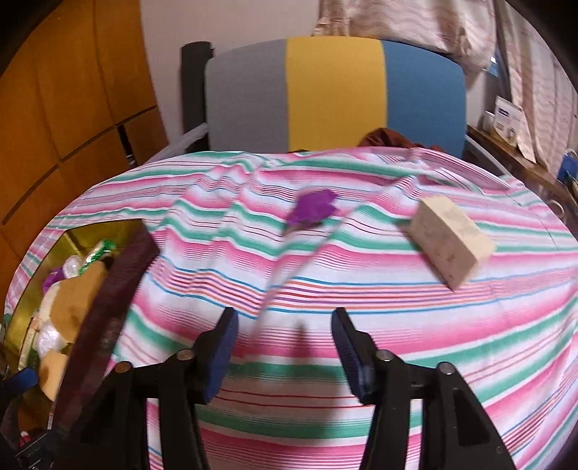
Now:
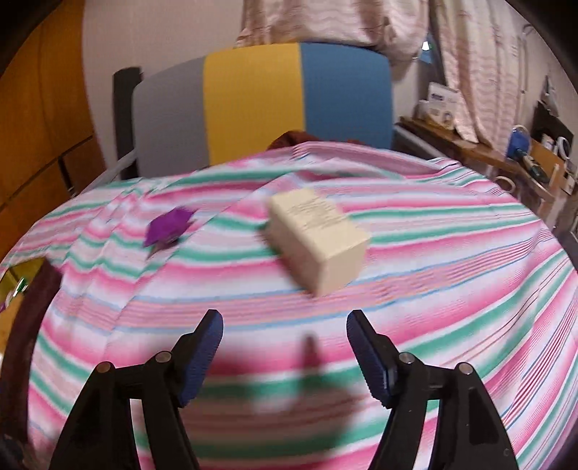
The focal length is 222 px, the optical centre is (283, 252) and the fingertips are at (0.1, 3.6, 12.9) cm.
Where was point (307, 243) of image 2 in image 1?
[461, 245]
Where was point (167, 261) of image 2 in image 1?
[324, 242]
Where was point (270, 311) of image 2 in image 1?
[424, 299]
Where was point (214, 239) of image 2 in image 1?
[364, 227]
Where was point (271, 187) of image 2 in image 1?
[401, 186]
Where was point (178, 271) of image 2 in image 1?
[338, 254]
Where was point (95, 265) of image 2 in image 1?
[217, 237]
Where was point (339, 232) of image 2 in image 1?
[480, 240]
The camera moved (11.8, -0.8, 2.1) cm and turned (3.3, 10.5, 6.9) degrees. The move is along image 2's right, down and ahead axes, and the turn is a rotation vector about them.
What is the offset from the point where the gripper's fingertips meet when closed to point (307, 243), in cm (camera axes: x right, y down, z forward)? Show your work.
Same point in image 1: (461, 245)
Lens distortion: too large to triangulate
Estimated depth ≈ 16.5 cm
Right of the camera = (x − centre x) × depth / focal length = (307 − 283) × 16.5 / 222 = 1.8 cm
Down from the camera = (y − centre y) × depth / focal length = (243 − 252) × 16.5 / 222 = -0.7 cm
Offset = (right, down, depth) − fingertips = (1.8, -0.7, 16.5) − (0.1, 3.6, 12.9) = (1.7, -4.3, 3.6) cm
Between the fingers? no
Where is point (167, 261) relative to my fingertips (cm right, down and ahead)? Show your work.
Same point in image 1: (324, 242)
Lens distortion: too large to triangulate
Estimated depth ≈ 20.5 cm
Right of the camera ≈ -11.9 cm
Down from the camera ≈ 0.9 cm
Offset = (right, down, depth) − fingertips = (-11.9, 0.9, 20.5) − (0.1, 3.6, 12.9) = (-12.0, -2.7, 7.6) cm
Between the fingers? no
